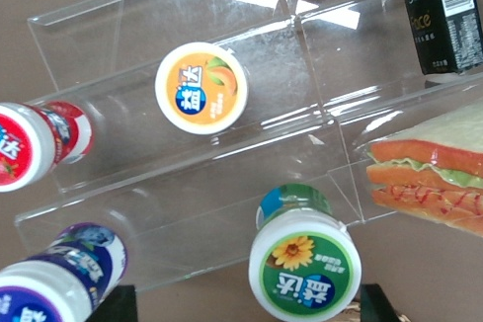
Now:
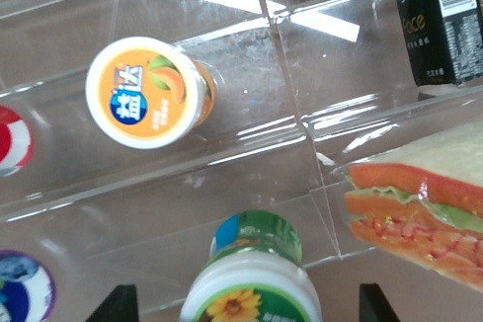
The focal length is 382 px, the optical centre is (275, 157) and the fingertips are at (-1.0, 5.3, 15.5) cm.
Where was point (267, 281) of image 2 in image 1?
[316, 229]
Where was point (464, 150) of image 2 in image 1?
[466, 126]
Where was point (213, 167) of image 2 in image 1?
[257, 149]
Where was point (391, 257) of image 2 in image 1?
[407, 217]
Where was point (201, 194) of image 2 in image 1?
[246, 172]
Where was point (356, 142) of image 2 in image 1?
[373, 125]
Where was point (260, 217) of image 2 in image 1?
[298, 188]
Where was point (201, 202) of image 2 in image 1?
[246, 180]
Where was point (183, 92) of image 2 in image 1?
[235, 86]
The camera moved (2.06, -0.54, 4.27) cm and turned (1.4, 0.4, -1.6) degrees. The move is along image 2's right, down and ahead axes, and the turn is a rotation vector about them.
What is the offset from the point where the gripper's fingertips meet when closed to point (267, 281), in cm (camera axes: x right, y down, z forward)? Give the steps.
Match in image 1: (316, 229)
Lens distortion: small
Corrected for the turn = (316, 229) rotated by (-1.4, -0.4, 1.6) degrees = (311, 240)
Shift in x = 311 - 267 = 44 px
Pixels from centre = 311 - 275 = 36 px
Depth = (focal length · move right - pixels from centre · move ahead) / shift = (382 · 2.06 - 36 · 4.27) / 44 = (786.92 - 153.72) / 44 = 633.2 / 44 = 14.4 cm
Right of the camera = (x - centre x) · depth / focal length = (267 - 275) · 14.4 / 382 = -0.3 cm
Down from the camera = (y - centre y) · depth / focal length = (281 - 157) · 14.4 / 382 = 4.7 cm
Offset = (right, down, depth) - fingertips = (-0.3, 4.7, 14.4) - (-1.0, 5.3, 15.5) = (0.7, -0.6, -1.1) cm
Between the fingers? yes
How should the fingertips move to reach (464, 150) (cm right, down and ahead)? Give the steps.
Match in image 1: (466, 126)
Lens distortion: small
Corrected for the turn = (466, 126) rotated by (-1.4, -0.4, 1.6) degrees = (463, 141)
Shift in y = 141 - 150 = -9 px, too small to triangulate
Depth by eye ≈ 16.1 cm
Right of the camera = (x - centre x) · depth / focal length = (464 - 275) · 16.1 / 382 = 8.0 cm
Down from the camera = (y - centre y) · depth / focal length = (150 - 157) · 16.1 / 382 = -0.3 cm
Offset = (right, down, depth) - fingertips = (8.0, -0.3, 16.1) - (-1.0, 5.3, 15.5) = (9.0, -5.6, 0.6) cm
Between the fingers? no
